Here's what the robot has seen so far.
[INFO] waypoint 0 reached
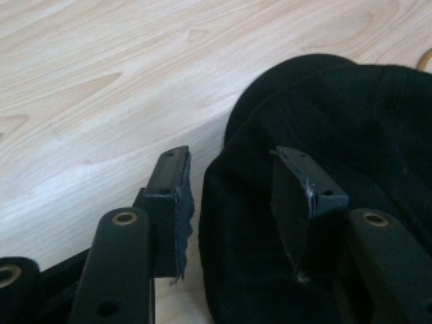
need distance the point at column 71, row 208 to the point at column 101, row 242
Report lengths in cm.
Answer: 13.8 centimetres
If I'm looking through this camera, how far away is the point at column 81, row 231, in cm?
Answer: 18.0 centimetres
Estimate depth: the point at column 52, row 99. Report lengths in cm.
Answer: 20.3 centimetres
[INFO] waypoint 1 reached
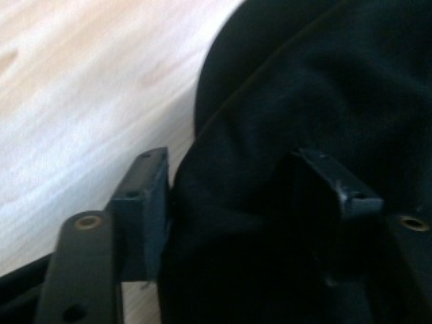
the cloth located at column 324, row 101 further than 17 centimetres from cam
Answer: No
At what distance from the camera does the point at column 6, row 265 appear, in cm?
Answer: 12.6 centimetres
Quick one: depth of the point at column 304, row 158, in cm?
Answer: 9.7 centimetres
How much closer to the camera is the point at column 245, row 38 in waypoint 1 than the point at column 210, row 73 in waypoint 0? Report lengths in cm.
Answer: 8.3 centimetres
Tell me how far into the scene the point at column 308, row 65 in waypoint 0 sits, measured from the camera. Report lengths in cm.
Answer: 24.4 centimetres
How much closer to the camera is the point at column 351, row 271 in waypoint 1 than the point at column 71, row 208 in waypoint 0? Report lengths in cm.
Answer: 10.2 centimetres
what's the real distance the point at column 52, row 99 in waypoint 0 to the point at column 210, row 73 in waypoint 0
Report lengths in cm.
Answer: 12.0 centimetres
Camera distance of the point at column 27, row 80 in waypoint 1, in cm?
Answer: 14.0 centimetres
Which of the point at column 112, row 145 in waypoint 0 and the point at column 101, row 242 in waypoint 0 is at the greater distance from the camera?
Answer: The point at column 112, row 145 in waypoint 0
